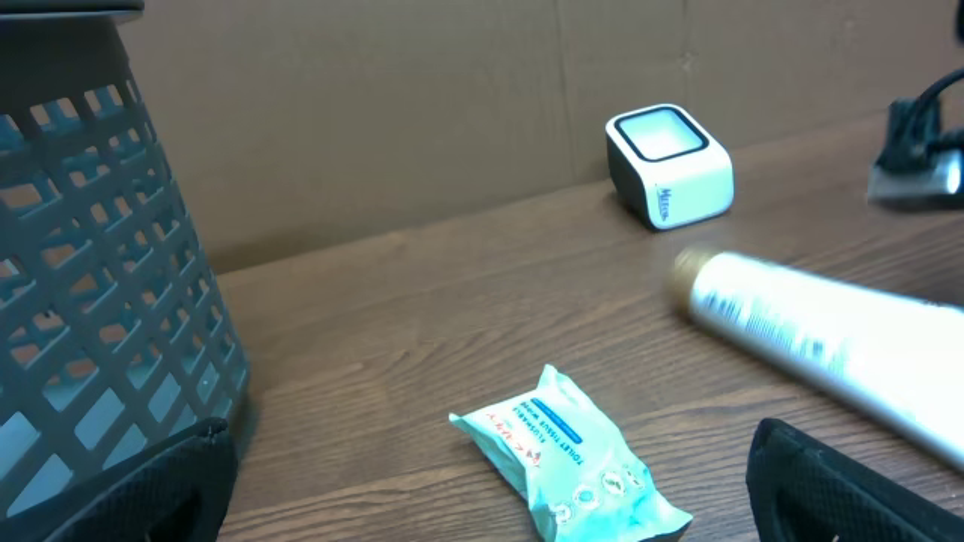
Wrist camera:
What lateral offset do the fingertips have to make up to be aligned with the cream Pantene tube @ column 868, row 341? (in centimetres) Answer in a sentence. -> It's 20.7 cm to the right.
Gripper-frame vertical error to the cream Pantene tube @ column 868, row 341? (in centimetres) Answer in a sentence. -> It's 7.5 cm down in the gripper's frame.
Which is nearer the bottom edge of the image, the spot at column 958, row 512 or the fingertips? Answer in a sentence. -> The spot at column 958, row 512 is closer to the bottom edge than the fingertips.
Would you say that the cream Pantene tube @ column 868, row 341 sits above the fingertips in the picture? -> Yep.
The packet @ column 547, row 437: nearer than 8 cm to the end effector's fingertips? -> nope
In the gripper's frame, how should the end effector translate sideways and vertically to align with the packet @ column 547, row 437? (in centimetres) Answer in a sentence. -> Move 3.4 cm to the right and 12.1 cm down.
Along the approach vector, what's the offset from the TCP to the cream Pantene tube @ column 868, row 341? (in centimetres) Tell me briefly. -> 14.7 cm from the fingertips.
